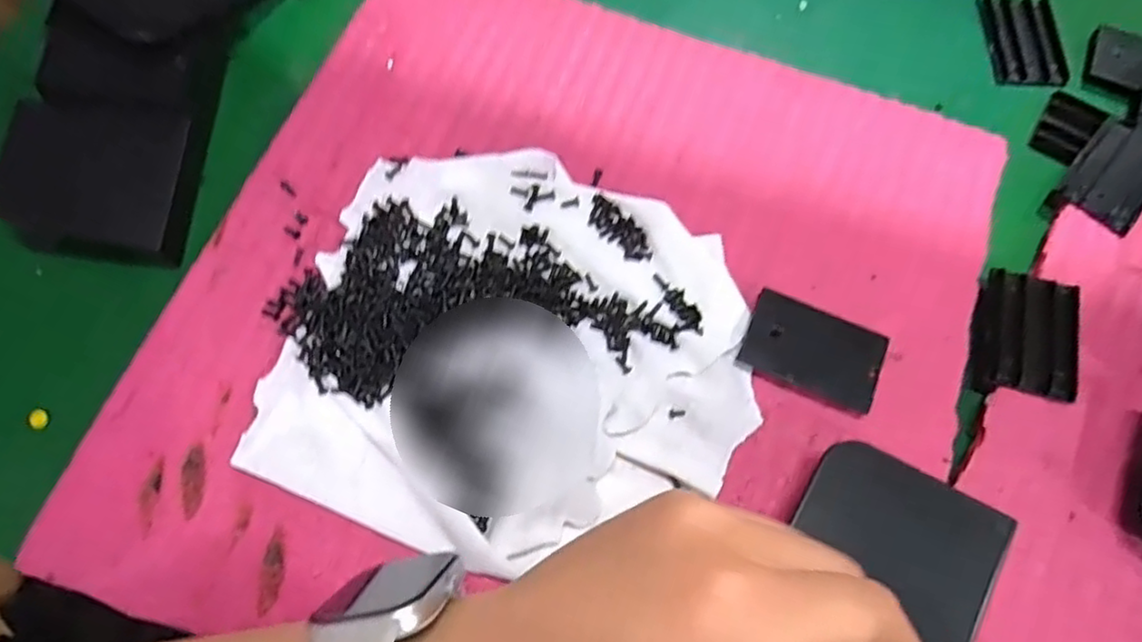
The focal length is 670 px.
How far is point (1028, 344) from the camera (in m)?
0.278
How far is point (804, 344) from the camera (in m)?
0.274
